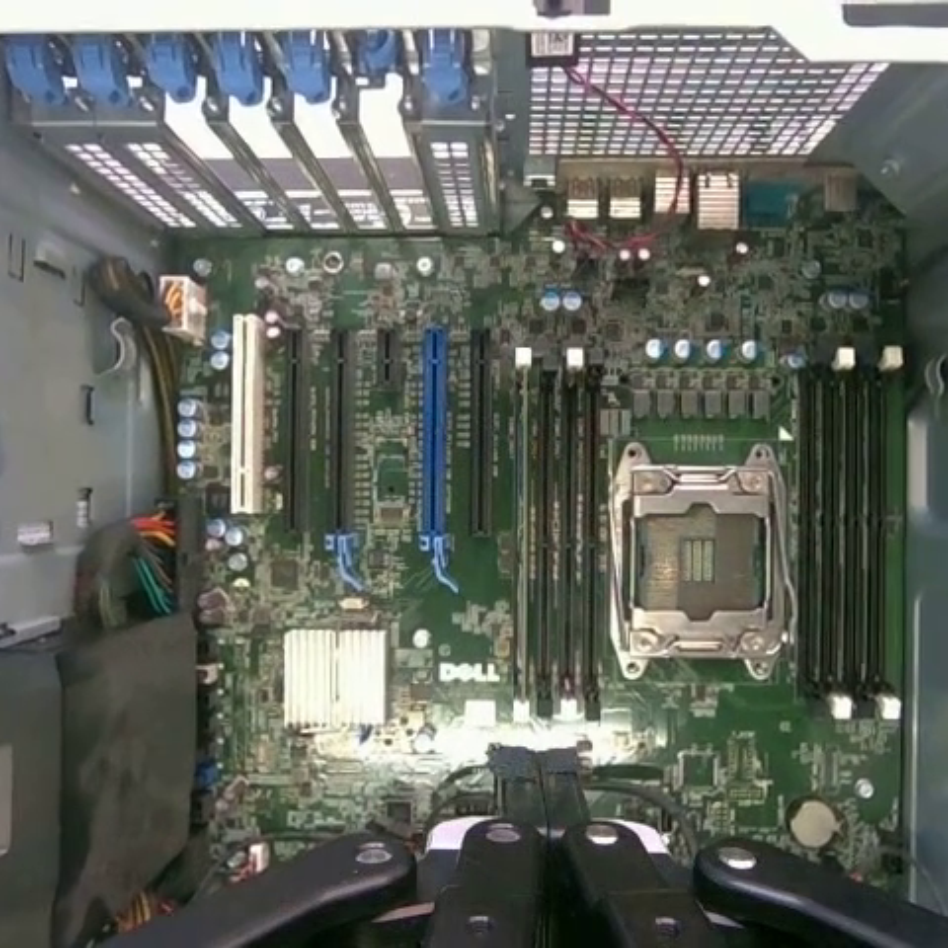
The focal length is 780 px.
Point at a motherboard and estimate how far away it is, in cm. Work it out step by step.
Position in the image: (540, 488)
Endpoints: (206, 535), (901, 535)
Apparent span = 901 - 206 = 695 px
Physical span ~ 30.5 cm
Distance from the camera = focal length * physical span / apparent span = 780 * 30.5 / 695 = 34.2 cm
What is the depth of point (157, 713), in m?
0.288
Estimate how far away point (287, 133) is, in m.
0.250
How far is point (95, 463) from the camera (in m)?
0.295
